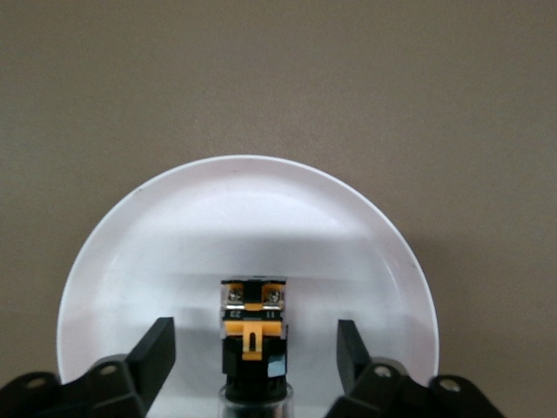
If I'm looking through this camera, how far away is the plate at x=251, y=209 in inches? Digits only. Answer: 6.8
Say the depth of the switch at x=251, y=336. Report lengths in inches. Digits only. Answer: 5.5
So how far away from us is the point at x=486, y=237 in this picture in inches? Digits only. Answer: 6.9
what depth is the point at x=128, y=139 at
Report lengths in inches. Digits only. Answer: 7.3
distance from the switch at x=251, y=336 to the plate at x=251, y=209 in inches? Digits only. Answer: 2.4
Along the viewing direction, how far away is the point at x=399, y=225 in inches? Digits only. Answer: 7.0
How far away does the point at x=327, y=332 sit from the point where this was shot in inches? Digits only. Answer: 6.7
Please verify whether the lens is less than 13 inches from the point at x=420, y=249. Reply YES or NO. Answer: YES.
